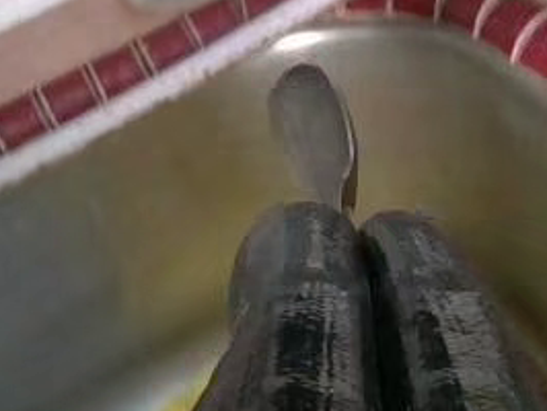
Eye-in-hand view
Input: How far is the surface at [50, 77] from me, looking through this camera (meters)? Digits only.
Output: 0.297
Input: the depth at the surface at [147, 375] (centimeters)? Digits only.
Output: 34.8
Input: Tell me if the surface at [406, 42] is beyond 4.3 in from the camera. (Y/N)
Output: Y
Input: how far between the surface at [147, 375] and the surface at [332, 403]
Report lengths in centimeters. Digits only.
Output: 29.7
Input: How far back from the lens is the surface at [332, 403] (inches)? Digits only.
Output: 2.5
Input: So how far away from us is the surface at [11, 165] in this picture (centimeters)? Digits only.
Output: 27.2
